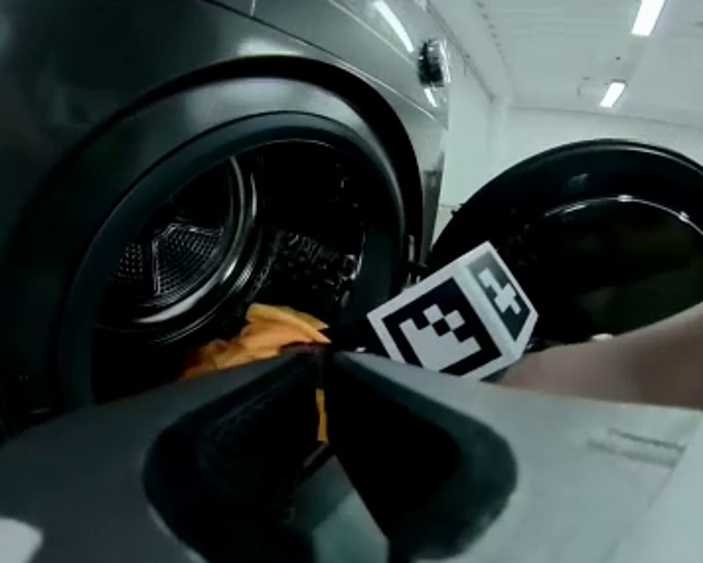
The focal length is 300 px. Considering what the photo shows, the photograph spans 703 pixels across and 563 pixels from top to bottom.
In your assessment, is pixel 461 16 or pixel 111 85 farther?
pixel 461 16

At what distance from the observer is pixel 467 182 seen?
401.3 cm

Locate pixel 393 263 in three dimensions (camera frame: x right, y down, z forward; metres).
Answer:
(0.060, -0.024, 0.421)

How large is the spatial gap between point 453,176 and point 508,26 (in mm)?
1952

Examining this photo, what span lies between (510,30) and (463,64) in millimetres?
731

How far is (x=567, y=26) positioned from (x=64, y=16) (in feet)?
13.665

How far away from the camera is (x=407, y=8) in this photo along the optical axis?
23.4 cm

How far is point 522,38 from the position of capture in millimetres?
2656

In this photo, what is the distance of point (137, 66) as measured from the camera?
88mm

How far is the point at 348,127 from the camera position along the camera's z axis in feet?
0.767

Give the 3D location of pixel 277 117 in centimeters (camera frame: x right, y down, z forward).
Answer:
(-4.7, -10.6, 16.9)

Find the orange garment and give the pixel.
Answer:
(253, 334)

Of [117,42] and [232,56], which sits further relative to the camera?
[232,56]

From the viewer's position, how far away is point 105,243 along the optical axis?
0.116 metres

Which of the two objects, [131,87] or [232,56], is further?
[232,56]

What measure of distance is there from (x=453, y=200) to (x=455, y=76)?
1526 millimetres

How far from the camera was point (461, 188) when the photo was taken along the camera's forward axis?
3814 millimetres

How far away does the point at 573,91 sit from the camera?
3.746m
